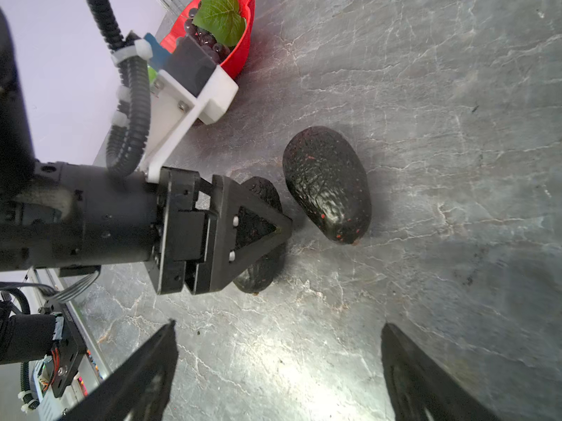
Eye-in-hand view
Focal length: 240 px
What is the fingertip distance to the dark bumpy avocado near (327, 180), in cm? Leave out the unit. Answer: 9.7
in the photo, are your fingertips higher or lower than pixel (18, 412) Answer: higher
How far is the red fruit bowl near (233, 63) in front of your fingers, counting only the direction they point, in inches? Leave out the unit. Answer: 11.1
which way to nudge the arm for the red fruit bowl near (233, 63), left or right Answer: left
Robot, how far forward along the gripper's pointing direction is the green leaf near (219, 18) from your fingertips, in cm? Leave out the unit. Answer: 35.2
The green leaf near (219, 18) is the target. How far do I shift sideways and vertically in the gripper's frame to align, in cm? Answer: left: 7.8; up: 15.6
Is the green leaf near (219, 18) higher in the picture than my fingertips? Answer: yes
